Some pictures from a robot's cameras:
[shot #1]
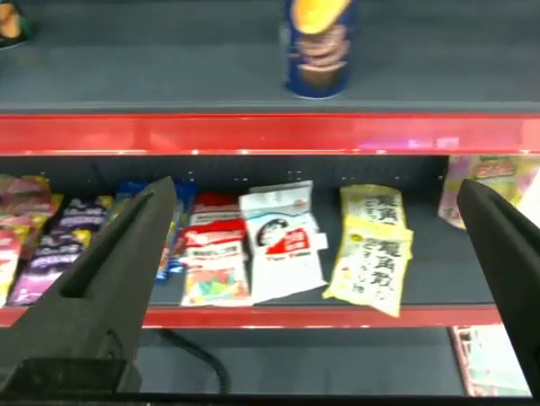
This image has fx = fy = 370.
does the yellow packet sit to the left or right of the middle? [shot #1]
Right
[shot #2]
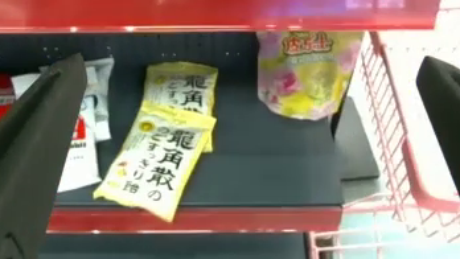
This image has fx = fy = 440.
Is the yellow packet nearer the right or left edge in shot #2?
Left
